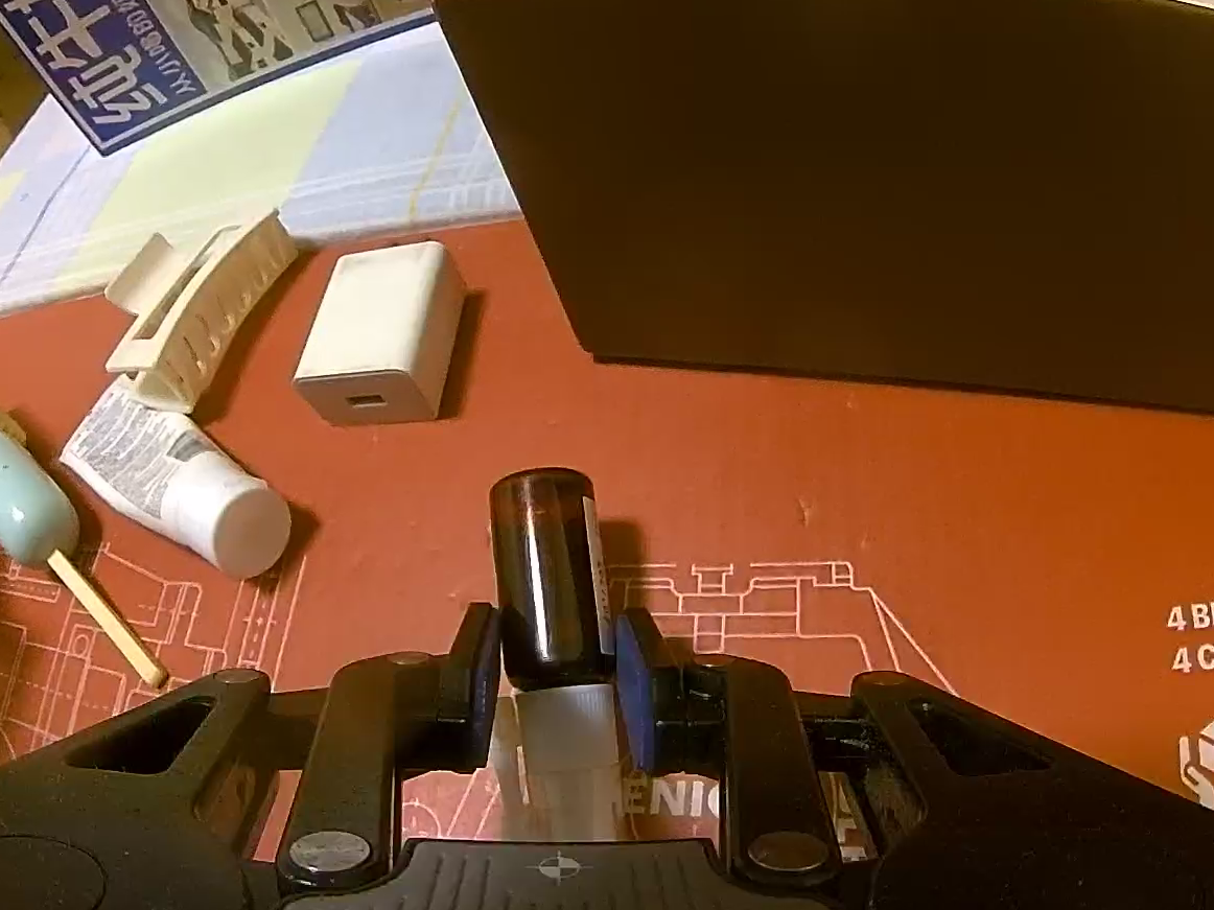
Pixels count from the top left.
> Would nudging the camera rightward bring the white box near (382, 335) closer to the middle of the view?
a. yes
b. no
b
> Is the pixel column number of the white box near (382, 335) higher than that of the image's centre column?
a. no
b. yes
a
